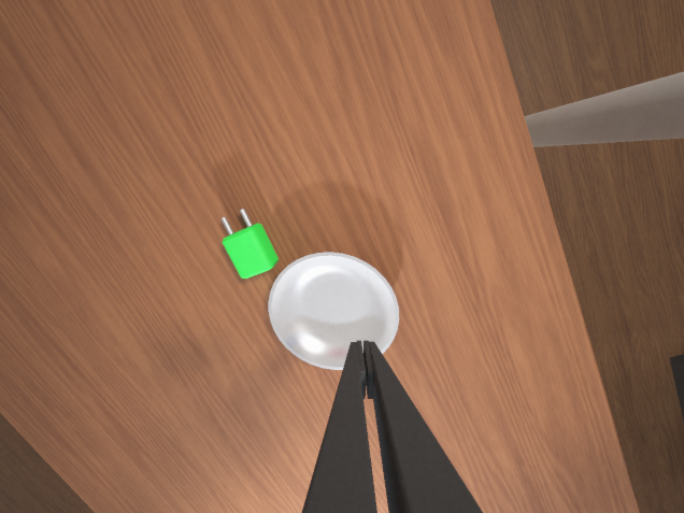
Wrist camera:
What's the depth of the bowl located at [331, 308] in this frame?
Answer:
27.6 centimetres
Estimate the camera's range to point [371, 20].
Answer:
20.5 centimetres
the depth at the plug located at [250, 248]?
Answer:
24.4 centimetres
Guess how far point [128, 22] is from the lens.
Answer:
22.5 centimetres
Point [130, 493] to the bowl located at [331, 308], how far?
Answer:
42.5 centimetres
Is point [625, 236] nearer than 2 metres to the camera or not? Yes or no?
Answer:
yes
